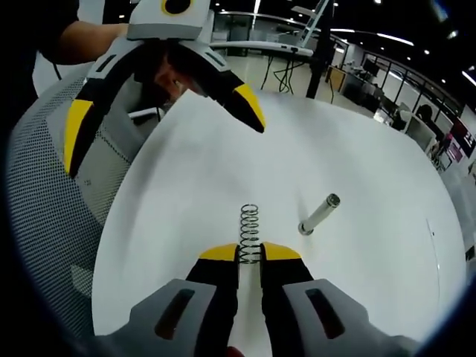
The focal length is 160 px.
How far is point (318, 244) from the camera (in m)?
0.138
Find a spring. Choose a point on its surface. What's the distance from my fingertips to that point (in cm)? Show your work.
Where the fingertips would meet: at (249, 247), depth ≈ 12.5 cm
Spring: at (248, 224), depth ≈ 14.9 cm
Ahead = object depth − fingertip depth = 14.9 − 12.5 = 2.4 cm
Right of the fingertips ≈ 0.0 cm
Down from the fingertips ≈ -1.4 cm
Straight-line distance = √(ahead² + right² + down²) = √(2.4² + 0.0² + (-1.4)²) = 2.8 cm
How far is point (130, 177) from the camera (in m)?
0.169
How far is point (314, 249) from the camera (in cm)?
13.4
